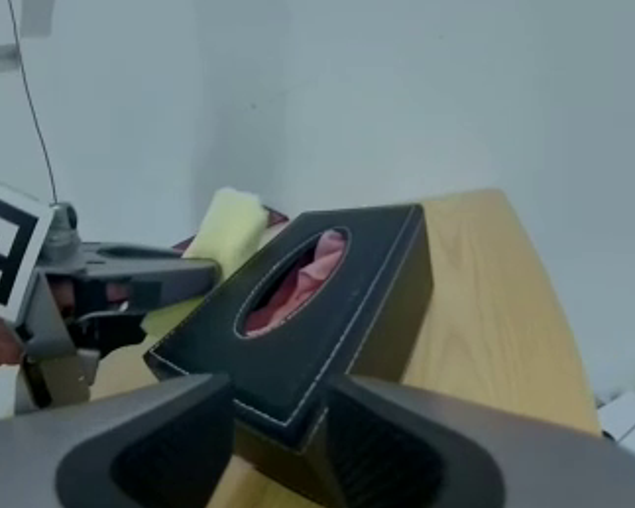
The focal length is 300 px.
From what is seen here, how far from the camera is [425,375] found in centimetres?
21.6

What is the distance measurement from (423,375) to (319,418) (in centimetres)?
13.0

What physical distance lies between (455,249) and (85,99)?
3.093 feet

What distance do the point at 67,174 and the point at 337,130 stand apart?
0.86m

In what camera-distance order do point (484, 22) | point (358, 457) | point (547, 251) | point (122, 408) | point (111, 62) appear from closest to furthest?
point (122, 408)
point (358, 457)
point (484, 22)
point (547, 251)
point (111, 62)

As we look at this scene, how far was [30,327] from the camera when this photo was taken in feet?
0.38

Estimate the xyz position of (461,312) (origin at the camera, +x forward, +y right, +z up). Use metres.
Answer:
(0.258, 0.129, -0.053)

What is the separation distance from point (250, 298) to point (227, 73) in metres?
0.49

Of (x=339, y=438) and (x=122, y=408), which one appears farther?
(x=339, y=438)

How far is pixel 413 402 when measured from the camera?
86mm

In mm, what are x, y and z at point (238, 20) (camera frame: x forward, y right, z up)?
(426, -130, 416)

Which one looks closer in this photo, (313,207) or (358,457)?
(358,457)

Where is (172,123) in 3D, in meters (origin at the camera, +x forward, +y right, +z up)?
(0.563, -0.315, 0.287)

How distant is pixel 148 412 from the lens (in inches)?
2.53

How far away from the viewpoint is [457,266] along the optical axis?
0.31 meters

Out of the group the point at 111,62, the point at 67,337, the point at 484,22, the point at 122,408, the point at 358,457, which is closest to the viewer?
the point at 122,408

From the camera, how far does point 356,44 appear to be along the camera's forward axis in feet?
1.31

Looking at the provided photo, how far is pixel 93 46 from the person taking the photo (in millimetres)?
525

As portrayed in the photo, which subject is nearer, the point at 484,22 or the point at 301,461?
the point at 301,461

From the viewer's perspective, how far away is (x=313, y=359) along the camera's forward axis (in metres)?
0.14

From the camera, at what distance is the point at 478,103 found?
1.276ft

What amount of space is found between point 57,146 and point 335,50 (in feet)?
2.82

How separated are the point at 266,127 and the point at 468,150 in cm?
34.8
